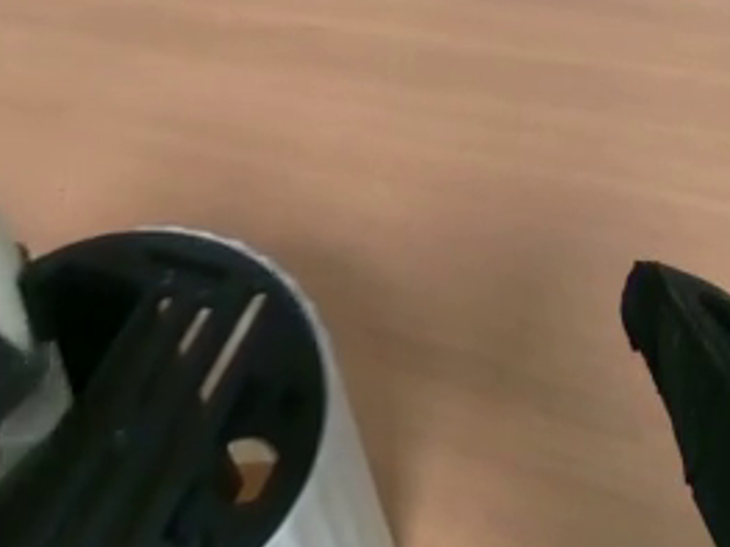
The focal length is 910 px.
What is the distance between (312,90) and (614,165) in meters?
0.22

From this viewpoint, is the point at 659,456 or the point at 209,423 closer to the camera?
the point at 209,423

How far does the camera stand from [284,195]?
0.60 metres

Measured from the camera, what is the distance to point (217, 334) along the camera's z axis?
285 mm

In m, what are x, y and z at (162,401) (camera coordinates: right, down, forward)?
(-0.063, 0.039, 0.273)

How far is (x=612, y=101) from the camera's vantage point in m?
0.61

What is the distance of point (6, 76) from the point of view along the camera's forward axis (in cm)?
73.2

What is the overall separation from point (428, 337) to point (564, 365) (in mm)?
72

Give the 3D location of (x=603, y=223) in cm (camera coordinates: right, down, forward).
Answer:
(13.3, -2.8, 54.7)

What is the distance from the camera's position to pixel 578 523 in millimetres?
436

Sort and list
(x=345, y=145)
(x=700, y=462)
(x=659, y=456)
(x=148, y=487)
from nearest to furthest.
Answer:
(x=700, y=462) < (x=148, y=487) < (x=659, y=456) < (x=345, y=145)

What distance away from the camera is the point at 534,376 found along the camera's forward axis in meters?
0.49

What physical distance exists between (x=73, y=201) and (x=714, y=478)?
1.880 feet

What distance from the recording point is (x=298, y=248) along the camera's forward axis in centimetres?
56.4

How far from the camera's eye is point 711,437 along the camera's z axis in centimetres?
10.9

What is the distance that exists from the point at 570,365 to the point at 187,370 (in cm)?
26.6

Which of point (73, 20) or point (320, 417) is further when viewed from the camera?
point (73, 20)

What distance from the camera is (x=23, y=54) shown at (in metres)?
0.75

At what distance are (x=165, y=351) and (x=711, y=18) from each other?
0.50 meters

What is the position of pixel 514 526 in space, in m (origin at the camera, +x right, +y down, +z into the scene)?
(0.068, 0.119, 0.438)

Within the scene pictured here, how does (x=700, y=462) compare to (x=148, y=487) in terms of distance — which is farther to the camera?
(x=148, y=487)

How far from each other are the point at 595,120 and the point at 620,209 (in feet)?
0.25

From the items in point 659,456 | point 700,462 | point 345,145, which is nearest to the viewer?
point 700,462
